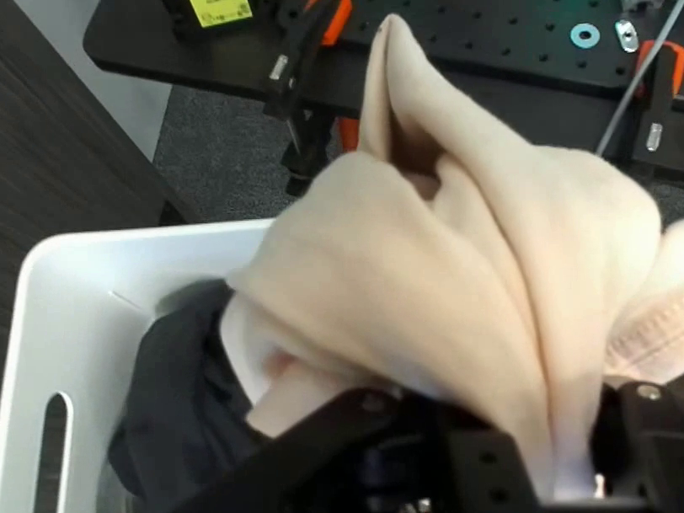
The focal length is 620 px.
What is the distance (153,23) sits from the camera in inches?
19.12

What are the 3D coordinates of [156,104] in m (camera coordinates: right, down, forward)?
(-0.431, -0.353, 1.480)

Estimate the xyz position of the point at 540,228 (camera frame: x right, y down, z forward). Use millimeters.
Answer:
(39, -6, 121)

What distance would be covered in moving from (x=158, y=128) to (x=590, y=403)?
1.502 meters

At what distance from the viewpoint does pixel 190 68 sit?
0.468 m

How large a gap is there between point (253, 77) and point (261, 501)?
40.2 cm

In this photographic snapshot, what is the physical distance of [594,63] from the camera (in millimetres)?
410

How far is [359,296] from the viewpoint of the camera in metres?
0.121

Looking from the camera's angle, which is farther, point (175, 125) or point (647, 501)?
point (175, 125)

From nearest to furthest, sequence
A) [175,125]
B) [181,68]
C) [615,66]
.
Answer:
1. [615,66]
2. [181,68]
3. [175,125]

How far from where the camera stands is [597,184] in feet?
0.433

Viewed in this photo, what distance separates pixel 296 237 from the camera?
5.13 inches

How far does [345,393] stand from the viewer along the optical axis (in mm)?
122

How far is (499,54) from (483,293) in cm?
35.0

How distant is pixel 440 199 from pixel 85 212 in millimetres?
826

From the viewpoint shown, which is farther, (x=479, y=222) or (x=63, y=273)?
(x=63, y=273)

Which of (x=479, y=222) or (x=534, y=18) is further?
(x=534, y=18)

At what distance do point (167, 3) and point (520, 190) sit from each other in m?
0.405

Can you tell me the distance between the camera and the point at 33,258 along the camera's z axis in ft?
1.347

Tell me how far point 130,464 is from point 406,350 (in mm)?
397

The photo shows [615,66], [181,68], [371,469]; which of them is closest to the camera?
[371,469]

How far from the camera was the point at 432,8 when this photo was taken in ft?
1.457

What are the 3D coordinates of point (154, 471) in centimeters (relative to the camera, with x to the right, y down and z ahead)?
(-13.0, 15.0, 43.2)
